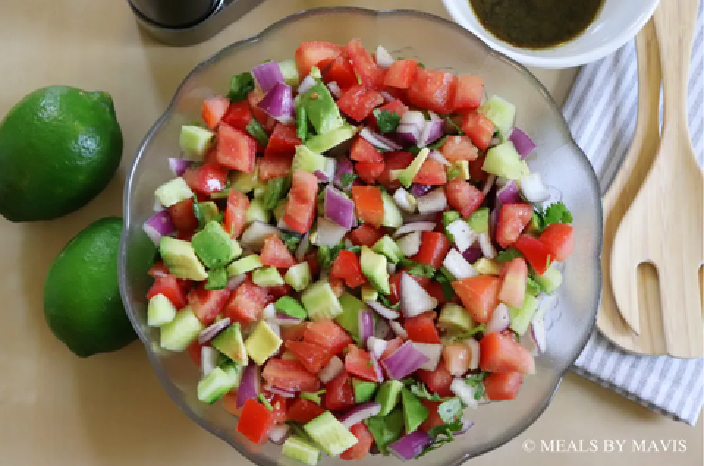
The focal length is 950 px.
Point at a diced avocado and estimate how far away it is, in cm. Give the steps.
Position in the image: (330, 434)
Edges: (310, 421), (352, 446)
Size in pixels = √((352 - 310)² + (446 - 421)²) = 49 px
True size ≈ 1.9 cm
Depth = focal length · true size / size in pixels = 950 · 1.9 / 49 = 36.8 cm
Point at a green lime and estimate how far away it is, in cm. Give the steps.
Position in the image: (88, 292)
Edges: (87, 355), (91, 224)
Size in pixels = √((91 - 87)² + (355 - 224)²) = 131 px
True size ≈ 5.7 cm
Depth = focal length · true size / size in pixels = 950 · 5.7 / 131 = 41.3 cm
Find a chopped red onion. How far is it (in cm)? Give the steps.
Position in the image: (404, 361)
Edges: (386, 370), (423, 353)
Size in pixels = √((423 - 386)² + (370 - 353)²) = 41 px
True size ≈ 1.6 cm
Depth = focal length · true size / size in pixels = 950 · 1.6 / 41 = 37.1 cm
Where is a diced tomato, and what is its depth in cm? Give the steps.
Position in the image: (301, 201)
Edges: (298, 232), (305, 172)
Size in pixels = √((305 - 298)² + (232 - 172)²) = 60 px
True size ≈ 2.4 cm
Depth = focal length · true size / size in pixels = 950 · 2.4 / 60 = 38.0 cm
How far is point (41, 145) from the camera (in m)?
0.412
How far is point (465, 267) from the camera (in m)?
0.384
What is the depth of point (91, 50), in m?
0.459
